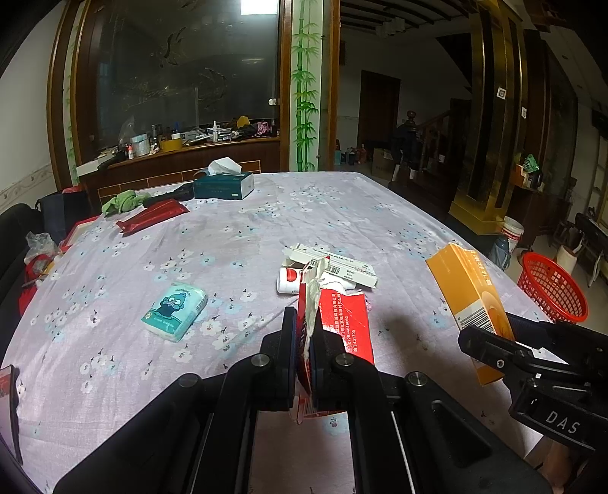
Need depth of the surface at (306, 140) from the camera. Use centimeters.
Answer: That's 120.4 cm.
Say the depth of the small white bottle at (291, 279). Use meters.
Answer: 0.255 m from the camera.
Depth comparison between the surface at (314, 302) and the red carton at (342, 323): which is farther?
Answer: Farther: the red carton at (342, 323)
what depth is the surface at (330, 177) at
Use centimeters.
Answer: Around 72.2 cm.
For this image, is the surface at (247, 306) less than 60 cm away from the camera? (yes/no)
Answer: yes
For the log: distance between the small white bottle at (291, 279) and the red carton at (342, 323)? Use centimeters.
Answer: Around 13.1 cm.
